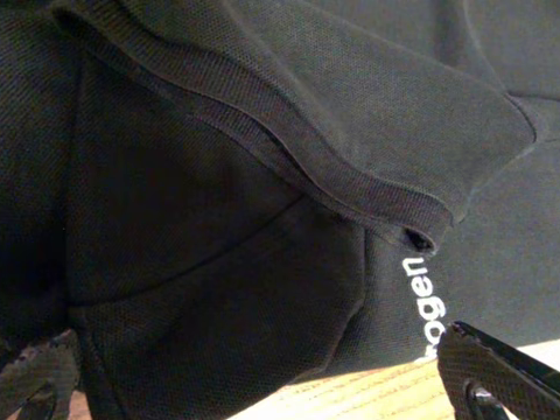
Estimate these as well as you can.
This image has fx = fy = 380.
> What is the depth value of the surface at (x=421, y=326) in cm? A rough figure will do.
14 cm
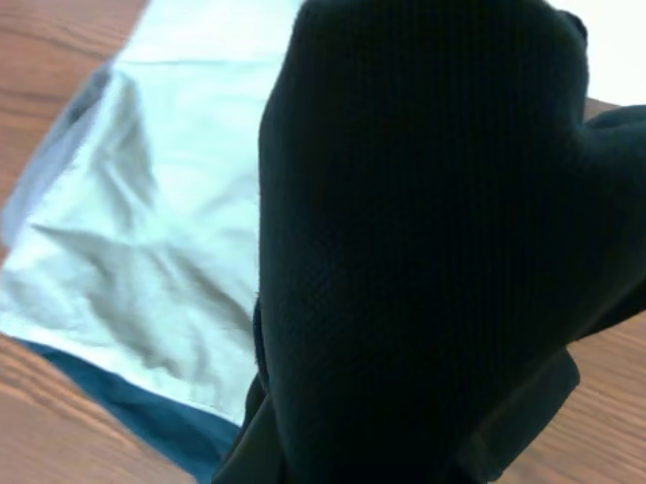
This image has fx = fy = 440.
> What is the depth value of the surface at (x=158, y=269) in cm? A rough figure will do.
26 cm
